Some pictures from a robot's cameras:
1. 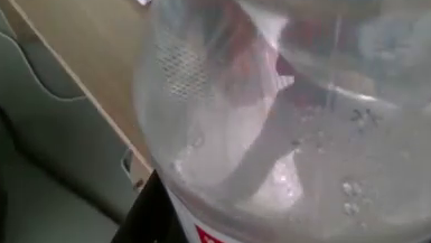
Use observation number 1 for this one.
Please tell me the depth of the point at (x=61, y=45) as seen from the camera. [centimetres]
about 43.0 cm
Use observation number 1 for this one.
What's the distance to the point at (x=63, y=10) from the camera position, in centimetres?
about 43.8 cm
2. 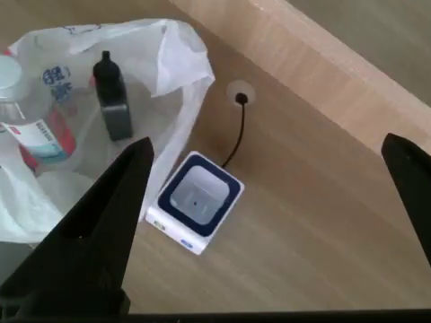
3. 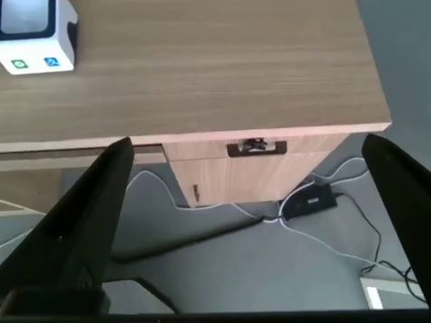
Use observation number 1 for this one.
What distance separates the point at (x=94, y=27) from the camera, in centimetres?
about 44.4 cm
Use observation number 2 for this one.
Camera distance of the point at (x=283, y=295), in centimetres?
about 43.6 cm
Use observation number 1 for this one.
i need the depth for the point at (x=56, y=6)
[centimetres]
about 43.7 cm
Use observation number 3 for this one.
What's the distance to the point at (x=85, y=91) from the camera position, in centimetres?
about 43.0 cm
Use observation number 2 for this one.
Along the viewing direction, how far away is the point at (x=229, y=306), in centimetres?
about 41.3 cm
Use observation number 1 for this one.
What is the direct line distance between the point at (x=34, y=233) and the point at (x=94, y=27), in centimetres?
about 82.2 cm
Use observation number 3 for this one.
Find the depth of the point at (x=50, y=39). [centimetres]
about 38.9 cm
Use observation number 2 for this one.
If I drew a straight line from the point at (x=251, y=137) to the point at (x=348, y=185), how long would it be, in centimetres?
about 19.6 cm
